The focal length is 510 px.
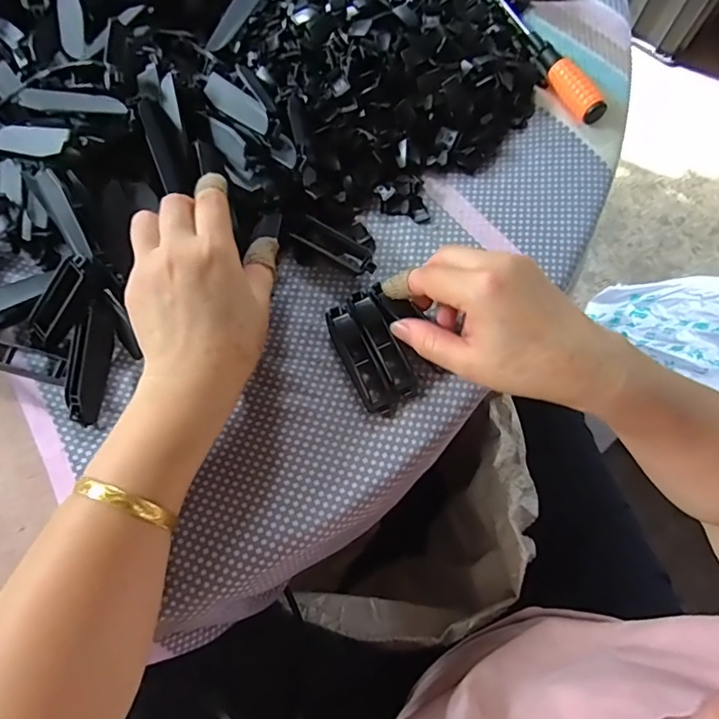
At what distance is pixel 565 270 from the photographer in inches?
13.96

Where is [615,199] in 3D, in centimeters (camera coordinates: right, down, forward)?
(68.6, -43.0, 135.7)

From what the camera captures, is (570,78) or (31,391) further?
(570,78)

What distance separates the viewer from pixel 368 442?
12.14 inches

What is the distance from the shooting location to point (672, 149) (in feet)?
5.442

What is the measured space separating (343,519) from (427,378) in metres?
0.101

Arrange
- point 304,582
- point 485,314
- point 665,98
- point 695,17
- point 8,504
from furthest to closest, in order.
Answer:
1. point 665,98
2. point 695,17
3. point 304,582
4. point 8,504
5. point 485,314

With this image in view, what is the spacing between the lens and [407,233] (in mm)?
361

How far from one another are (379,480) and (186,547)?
0.116m

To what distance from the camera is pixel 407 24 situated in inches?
14.56

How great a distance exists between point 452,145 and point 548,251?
0.349ft

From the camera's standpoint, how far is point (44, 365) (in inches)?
12.91

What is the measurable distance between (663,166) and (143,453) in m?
1.962

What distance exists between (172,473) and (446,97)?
0.317 meters

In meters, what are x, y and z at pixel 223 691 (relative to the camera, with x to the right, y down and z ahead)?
(-0.118, 0.287, 0.436)

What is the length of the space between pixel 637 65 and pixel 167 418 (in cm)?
197.9

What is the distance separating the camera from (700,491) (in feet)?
1.053

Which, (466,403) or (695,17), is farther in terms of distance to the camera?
(695,17)

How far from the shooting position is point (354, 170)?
36.1 cm

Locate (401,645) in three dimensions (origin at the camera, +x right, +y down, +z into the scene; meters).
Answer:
(0.039, 0.265, 0.470)

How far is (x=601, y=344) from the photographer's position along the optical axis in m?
0.264

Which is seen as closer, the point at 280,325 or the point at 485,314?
the point at 485,314

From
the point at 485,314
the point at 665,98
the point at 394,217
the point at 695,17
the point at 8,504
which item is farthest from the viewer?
the point at 665,98
